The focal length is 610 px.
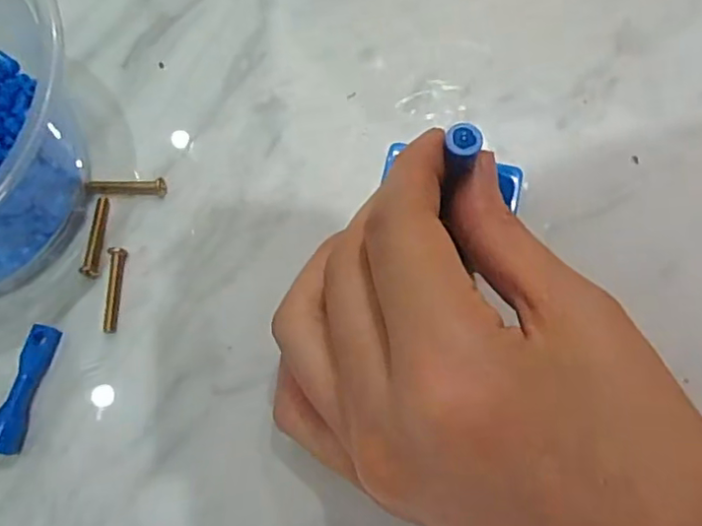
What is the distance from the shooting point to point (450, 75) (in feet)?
0.705

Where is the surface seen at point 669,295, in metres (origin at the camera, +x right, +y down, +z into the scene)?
(0.098, 0.010, 0.186)

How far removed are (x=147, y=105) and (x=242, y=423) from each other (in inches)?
4.49

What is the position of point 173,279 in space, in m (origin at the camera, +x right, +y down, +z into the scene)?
(-0.057, 0.005, 0.193)

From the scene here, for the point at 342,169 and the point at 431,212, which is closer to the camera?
the point at 431,212

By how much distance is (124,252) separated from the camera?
0.638ft

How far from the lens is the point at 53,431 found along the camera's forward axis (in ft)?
0.589

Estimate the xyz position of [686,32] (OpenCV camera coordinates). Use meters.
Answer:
(0.121, -0.083, 0.216)

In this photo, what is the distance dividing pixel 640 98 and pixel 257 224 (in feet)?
0.456

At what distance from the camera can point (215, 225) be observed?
0.199m

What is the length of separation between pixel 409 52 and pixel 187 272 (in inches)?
4.33

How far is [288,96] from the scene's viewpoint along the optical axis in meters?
0.212

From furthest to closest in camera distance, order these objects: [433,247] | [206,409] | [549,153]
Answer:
[549,153] > [206,409] > [433,247]

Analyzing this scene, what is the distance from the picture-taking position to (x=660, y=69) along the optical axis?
0.212 m

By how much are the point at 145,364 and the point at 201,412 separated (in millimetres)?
23

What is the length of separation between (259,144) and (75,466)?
0.378 feet

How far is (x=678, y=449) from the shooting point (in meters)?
0.114

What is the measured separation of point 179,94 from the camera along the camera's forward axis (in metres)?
0.213

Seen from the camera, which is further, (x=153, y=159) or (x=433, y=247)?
(x=153, y=159)

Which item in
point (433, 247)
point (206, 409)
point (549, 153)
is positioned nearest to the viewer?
point (433, 247)

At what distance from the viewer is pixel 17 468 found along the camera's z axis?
17.7cm

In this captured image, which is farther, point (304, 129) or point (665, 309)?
point (304, 129)

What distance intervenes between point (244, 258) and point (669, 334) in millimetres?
134
